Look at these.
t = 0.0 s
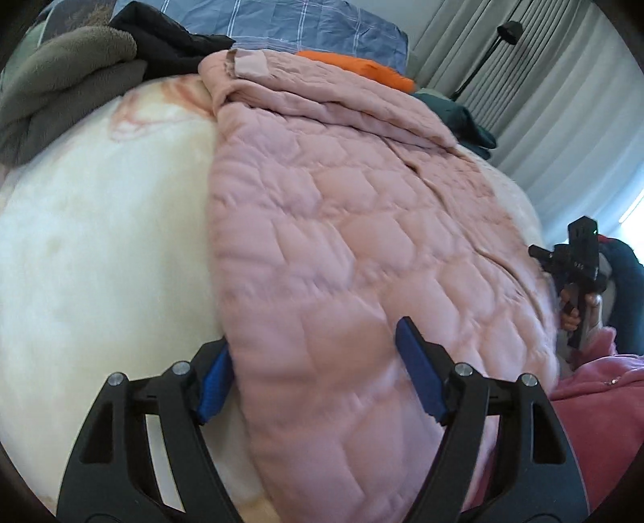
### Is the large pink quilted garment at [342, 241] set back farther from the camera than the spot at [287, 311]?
Yes

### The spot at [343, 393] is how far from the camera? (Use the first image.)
89 millimetres

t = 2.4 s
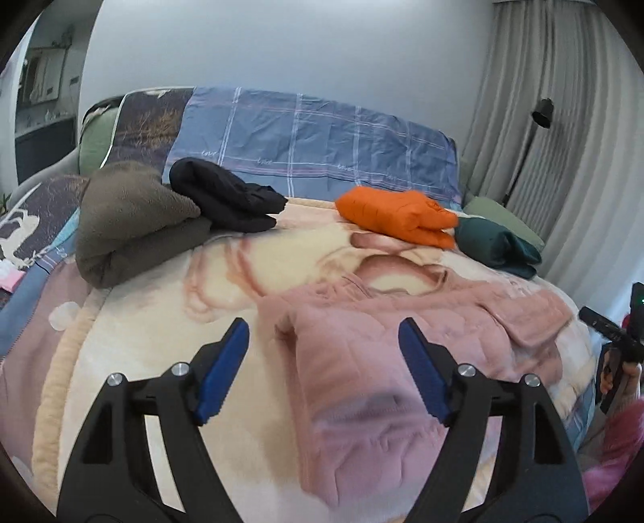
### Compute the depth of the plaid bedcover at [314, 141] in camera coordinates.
1068 millimetres

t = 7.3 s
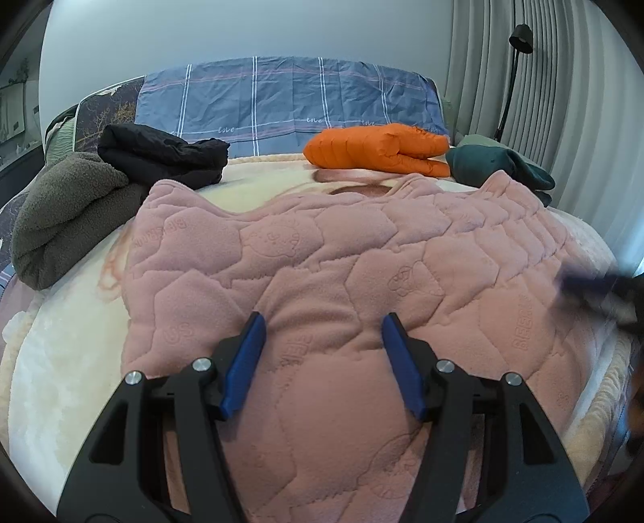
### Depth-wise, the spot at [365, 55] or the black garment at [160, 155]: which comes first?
The black garment at [160, 155]

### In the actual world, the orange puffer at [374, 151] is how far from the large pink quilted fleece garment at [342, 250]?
342 millimetres

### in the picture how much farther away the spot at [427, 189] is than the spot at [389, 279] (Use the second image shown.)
780 millimetres

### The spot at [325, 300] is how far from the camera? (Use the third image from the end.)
115 millimetres

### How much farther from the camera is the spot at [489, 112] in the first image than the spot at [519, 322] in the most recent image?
879 millimetres

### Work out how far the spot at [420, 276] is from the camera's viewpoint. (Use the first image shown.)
148 millimetres

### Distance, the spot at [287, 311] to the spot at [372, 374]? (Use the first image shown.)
46 millimetres

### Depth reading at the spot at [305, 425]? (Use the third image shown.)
80 millimetres

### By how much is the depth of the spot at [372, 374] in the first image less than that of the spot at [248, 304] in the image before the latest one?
223 millimetres

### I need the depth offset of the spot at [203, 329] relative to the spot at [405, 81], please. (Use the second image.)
-895 millimetres

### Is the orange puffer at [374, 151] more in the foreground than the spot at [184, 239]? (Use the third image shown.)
No

